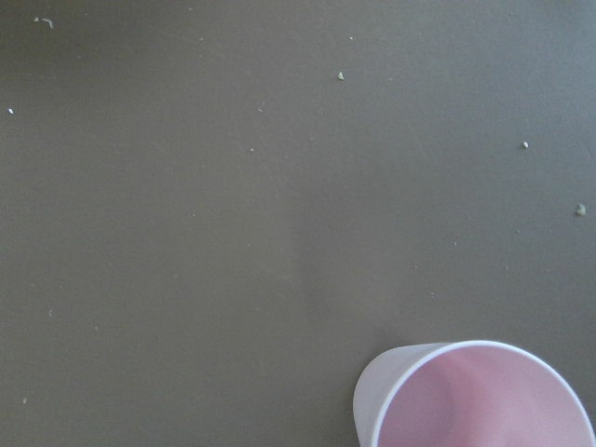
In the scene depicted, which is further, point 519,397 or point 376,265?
point 376,265

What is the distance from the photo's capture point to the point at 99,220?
0.223 metres

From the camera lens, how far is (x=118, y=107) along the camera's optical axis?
234 mm

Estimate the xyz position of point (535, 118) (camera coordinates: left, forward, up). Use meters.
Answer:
(-0.139, 0.252, 0.063)

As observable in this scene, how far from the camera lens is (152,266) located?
0.221m

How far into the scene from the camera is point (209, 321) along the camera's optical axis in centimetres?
21.9

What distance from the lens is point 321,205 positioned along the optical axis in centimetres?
23.4

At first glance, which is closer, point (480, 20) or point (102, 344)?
point (102, 344)

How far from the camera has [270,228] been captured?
0.229 m

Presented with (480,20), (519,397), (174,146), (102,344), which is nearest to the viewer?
(519,397)

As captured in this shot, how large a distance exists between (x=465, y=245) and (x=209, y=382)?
0.152 m

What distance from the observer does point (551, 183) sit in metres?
0.246

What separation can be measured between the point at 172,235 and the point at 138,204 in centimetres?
2.4

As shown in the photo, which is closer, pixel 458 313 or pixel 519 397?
pixel 519 397

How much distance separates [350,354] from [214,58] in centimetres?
17.7

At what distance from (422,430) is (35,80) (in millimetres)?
273

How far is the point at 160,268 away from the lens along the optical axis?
0.221 meters

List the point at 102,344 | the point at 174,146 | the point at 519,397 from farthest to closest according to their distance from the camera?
the point at 174,146 → the point at 102,344 → the point at 519,397

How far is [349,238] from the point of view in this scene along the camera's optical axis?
0.760 feet

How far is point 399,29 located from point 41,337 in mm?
256

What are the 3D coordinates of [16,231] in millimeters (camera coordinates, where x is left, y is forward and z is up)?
(143, 219, -3)

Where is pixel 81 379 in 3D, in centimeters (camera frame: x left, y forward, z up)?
(10.5, 20.9, -7.4)

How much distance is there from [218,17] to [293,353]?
19.1 cm
